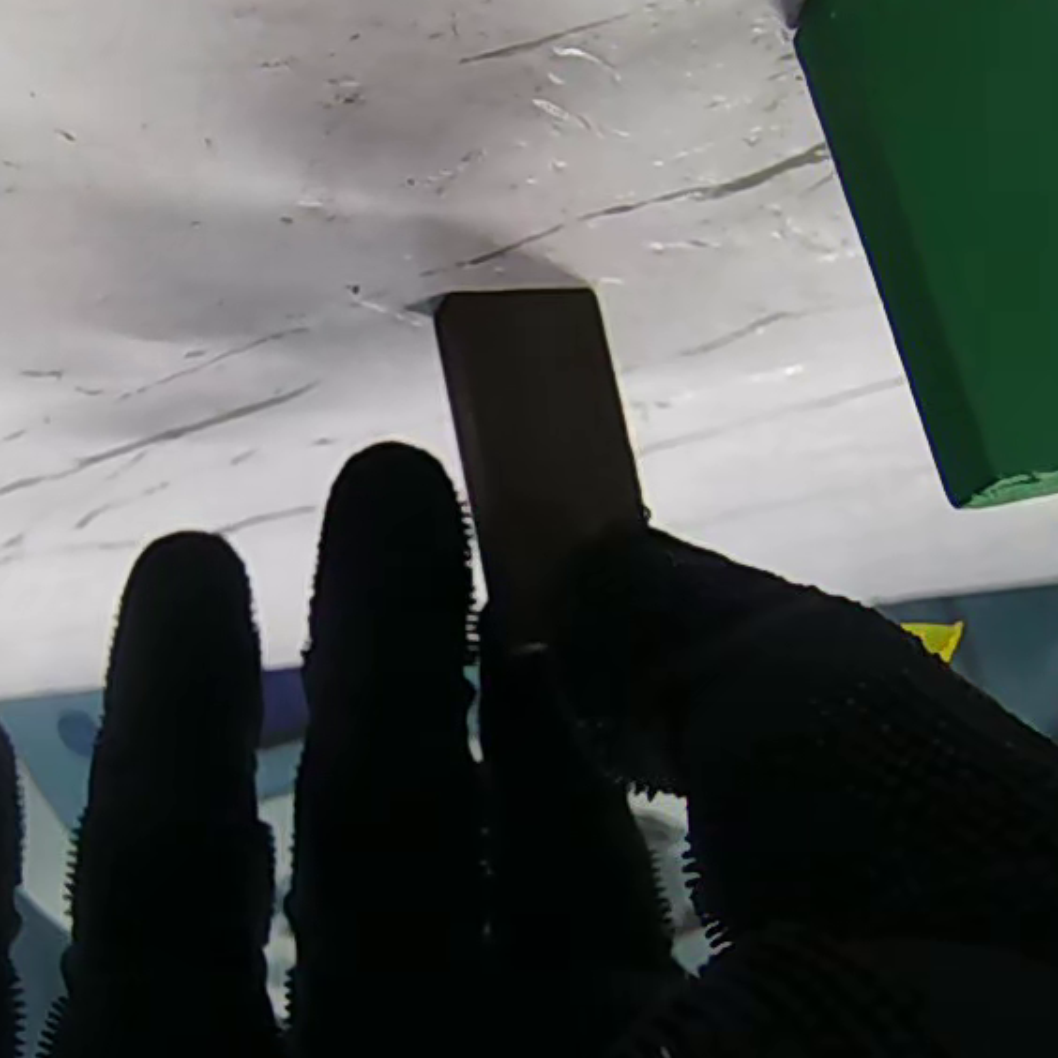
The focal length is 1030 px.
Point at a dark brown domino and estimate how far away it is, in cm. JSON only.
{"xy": [535, 421], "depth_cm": 11.4}
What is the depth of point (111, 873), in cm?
11.0
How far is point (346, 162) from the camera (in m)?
0.09
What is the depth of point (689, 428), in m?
0.19
